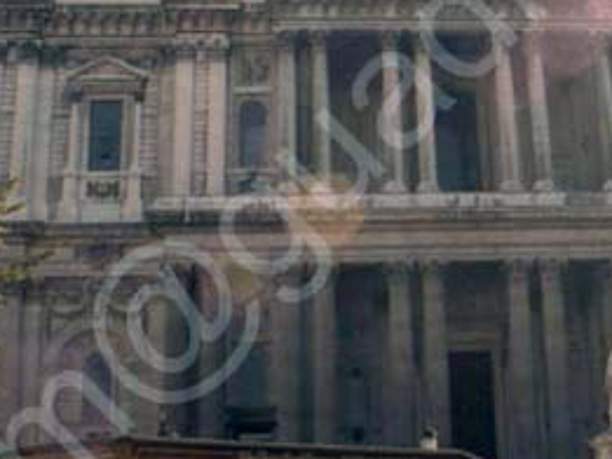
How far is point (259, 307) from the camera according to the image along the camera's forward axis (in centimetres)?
3359

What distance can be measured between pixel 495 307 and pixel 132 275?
37.0ft

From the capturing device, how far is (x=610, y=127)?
37900 millimetres

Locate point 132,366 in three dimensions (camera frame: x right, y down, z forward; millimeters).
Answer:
(-5131, 4048, 35967)

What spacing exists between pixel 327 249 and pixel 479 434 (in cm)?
800

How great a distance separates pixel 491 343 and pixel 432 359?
14.3 ft

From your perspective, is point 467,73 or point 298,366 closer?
point 298,366

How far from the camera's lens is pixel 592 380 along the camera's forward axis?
34595 millimetres

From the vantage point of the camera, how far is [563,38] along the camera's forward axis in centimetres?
3887

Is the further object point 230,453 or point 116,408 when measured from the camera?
point 116,408

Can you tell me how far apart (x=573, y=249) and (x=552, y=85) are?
9848 mm

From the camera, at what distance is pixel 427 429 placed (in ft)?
96.0

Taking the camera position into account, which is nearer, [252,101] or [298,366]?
[298,366]

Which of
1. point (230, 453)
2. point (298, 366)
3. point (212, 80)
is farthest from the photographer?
point (212, 80)

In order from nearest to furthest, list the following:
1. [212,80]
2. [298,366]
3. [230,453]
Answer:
[230,453], [298,366], [212,80]

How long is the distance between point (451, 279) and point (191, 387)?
27.5 ft

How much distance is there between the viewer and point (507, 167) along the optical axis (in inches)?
1429

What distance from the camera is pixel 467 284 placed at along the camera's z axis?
119 ft

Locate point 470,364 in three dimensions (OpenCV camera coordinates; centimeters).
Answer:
(509, 416, 3623)

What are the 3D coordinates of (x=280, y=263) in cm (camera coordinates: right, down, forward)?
(-70, 93, 3295)

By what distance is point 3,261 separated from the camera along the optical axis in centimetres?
3665

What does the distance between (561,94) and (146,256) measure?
1574 cm

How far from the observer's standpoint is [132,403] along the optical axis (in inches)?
1380
